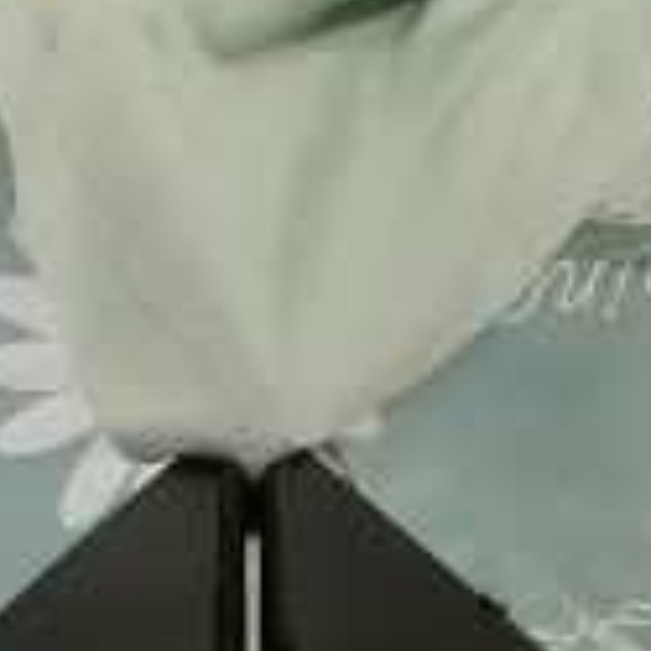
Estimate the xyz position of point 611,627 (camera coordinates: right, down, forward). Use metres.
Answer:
(0.088, 0.093, 0.395)

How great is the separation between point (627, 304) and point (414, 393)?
0.075 meters

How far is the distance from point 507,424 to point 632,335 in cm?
5.0

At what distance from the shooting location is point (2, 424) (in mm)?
339

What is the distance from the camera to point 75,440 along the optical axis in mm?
345

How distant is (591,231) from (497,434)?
2.72 inches

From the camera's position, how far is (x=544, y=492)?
387 millimetres

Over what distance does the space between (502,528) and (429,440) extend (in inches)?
1.42

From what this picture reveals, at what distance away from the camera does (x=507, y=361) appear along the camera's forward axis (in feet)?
1.255

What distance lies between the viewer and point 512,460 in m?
0.384

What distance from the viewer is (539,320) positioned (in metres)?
0.385

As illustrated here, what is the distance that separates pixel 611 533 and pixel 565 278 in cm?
8.1

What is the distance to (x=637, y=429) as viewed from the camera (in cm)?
39.6

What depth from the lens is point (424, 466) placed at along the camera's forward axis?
376mm

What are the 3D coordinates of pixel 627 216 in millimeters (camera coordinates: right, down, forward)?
(91, -33, 380)

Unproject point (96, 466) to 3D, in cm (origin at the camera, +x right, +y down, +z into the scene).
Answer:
(-6.3, 3.9, 34.6)

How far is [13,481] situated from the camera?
34.1 centimetres

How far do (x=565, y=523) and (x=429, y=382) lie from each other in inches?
2.46
